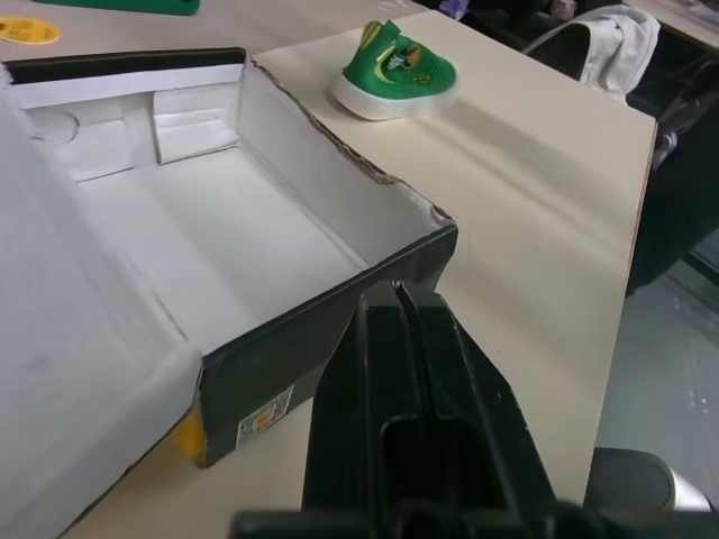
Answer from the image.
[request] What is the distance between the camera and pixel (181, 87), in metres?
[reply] Estimated at 0.24 m.
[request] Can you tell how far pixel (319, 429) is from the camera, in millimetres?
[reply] I'd estimate 64 mm.
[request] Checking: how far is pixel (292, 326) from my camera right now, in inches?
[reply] Roughly 5 in.
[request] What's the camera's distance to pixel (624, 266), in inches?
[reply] Close to 14 in.
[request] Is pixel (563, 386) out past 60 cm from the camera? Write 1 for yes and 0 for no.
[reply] 0
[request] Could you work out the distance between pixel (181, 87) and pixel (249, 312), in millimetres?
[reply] Roughly 133 mm in a straight line.
